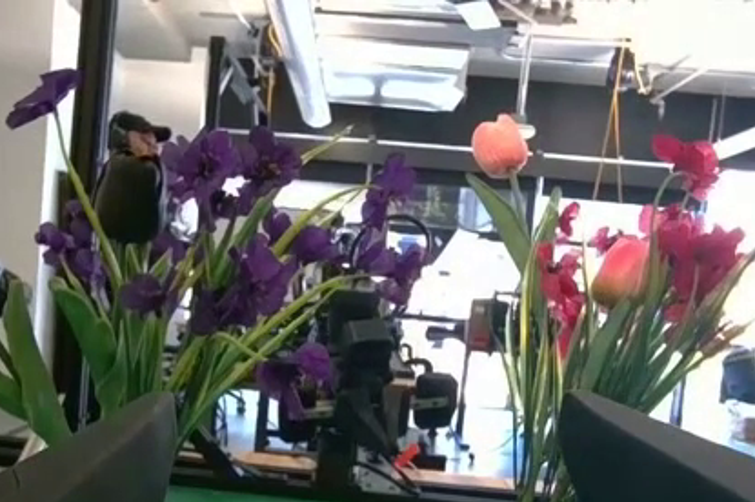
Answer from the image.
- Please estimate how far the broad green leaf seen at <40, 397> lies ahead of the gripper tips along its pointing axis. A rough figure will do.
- 17 centimeters ahead.
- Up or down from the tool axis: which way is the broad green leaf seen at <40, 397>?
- Go down.
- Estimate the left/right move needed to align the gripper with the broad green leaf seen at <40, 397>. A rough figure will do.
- Probably 16 centimeters left.
